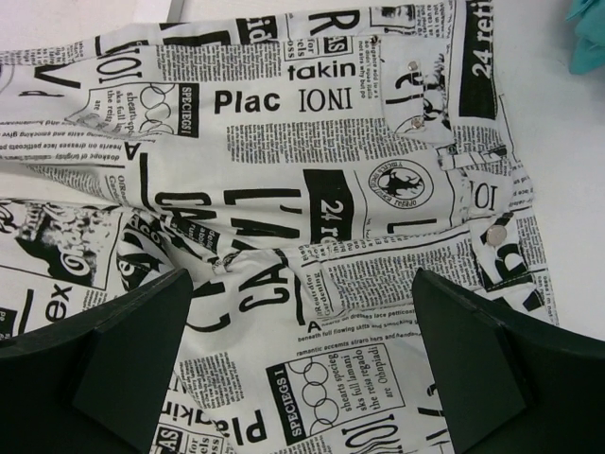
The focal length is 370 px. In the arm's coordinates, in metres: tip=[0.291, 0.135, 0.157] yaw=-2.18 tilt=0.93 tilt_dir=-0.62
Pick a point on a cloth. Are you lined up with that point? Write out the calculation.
Cloth: pixel (299, 158)
Where the gripper would land, going straight down: (300, 265)
Gap right in the image ≈ -0.001 m
Gap up in the image ≈ 0.087 m
Image right, in the arm's axes = (cos(yaw), sin(yaw)) = (cos(-2.18), sin(-2.18)) = (-0.572, -0.820)
Image up, in the arm's axes = (-sin(yaw), cos(yaw)) = (0.820, -0.572)
Move = gap right × image right + gap up × image up = -0.001 × (-0.572, -0.820) + 0.087 × (0.820, -0.572) = (0.072, -0.049) m
Target = tip + move = (0.291, 0.135) + (0.072, -0.049) = (0.363, 0.086) m
Distance to move = √(0.072² + (-0.049)²) = 0.087 m
Lined up (within 0.02 m)? 0.087 ≥ 0.02, so no
